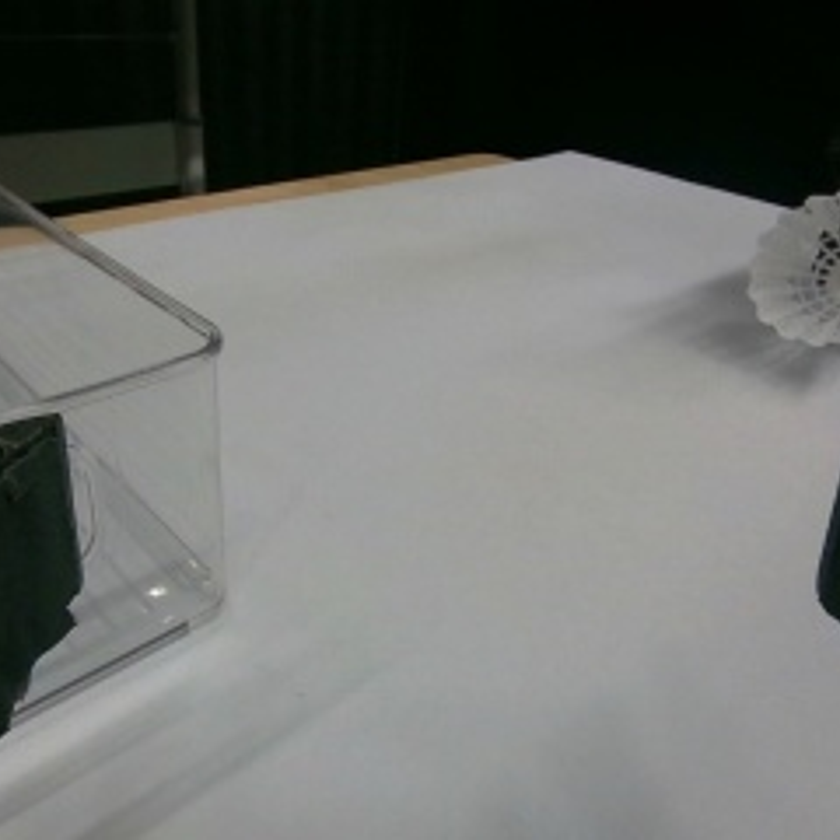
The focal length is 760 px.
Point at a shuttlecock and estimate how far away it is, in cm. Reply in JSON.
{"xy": [834, 267], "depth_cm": 33.7}
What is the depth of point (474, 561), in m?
0.227
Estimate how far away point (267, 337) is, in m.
0.341
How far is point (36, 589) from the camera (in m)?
0.080
